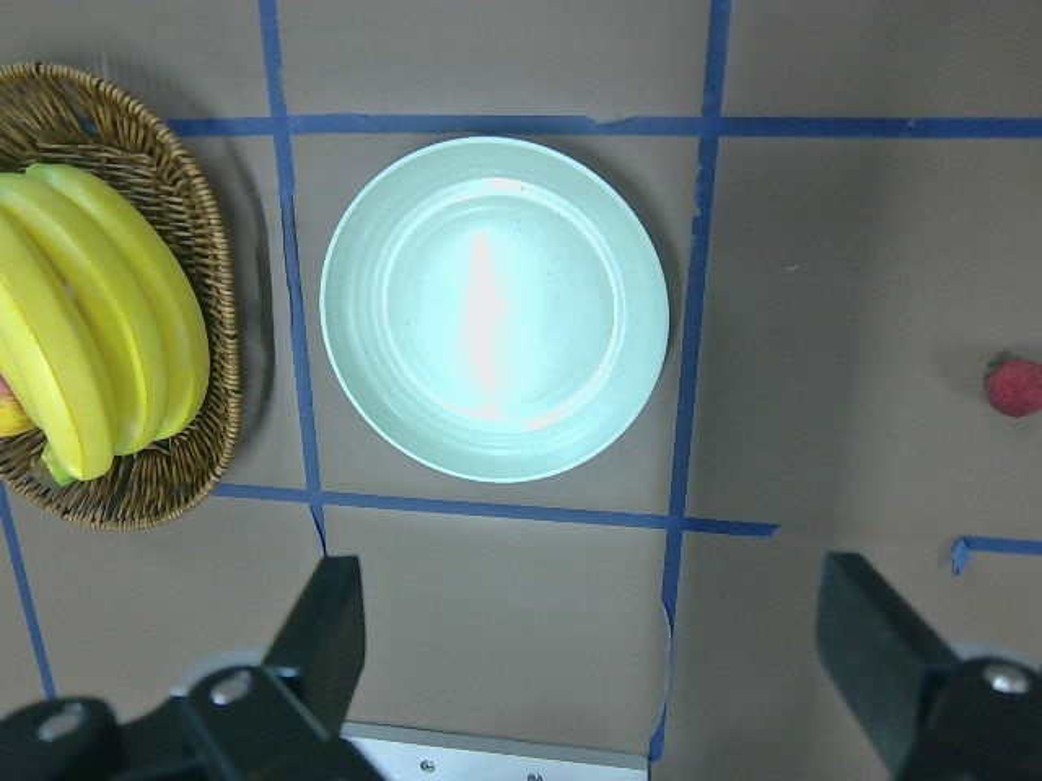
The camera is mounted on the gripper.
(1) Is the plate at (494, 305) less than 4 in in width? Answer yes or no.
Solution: no
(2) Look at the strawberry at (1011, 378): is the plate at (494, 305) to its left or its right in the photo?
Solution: left
